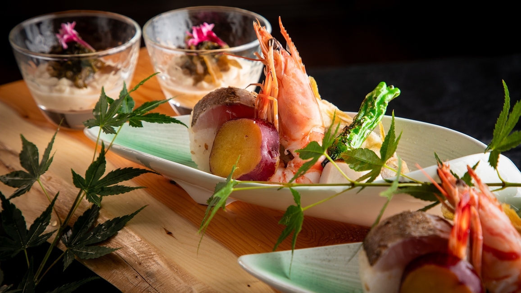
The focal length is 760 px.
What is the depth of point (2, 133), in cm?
47.6
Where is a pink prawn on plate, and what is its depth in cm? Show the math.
Location: (289, 104)
Edge pixels: (279, 19), (305, 182)
Span in pixels = √((305 − 279)² + (182 − 19)²) = 165 px
Actual span ≈ 8.4 cm
Distance from the camera = focal length × actual span ÷ span in pixels = 760 × 8.4 ÷ 165 = 38.7 cm
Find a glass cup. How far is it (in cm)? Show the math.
Location: (75, 69)
Edge pixels: (23, 79), (140, 38)
Span in pixels = √((140 − 23)² + (79 − 38)²) = 124 px
Actual span ≈ 7.8 cm
Distance from the camera = focal length × actual span ÷ span in pixels = 760 × 7.8 ÷ 124 = 47.8 cm
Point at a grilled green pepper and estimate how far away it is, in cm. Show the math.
Location: (364, 120)
Edge pixels: (323, 166), (391, 86)
Span in pixels = √((391 − 323)² + (166 − 86)²) = 105 px
Actual span ≈ 5.2 cm
Distance from the camera = focal length × actual span ÷ span in pixels = 760 × 5.2 ÷ 105 = 37.6 cm
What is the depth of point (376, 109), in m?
0.376
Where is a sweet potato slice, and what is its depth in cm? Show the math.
Location: (245, 149)
Edge pixels: (210, 155), (278, 144)
Span in pixels = √((278 − 210)² + (155 − 144)²) = 69 px
Actual span ≈ 3.3 cm
Distance from the camera = focal length × actual span ÷ span in pixels = 760 × 3.3 ÷ 69 = 36.3 cm
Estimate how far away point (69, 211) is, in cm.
38.5
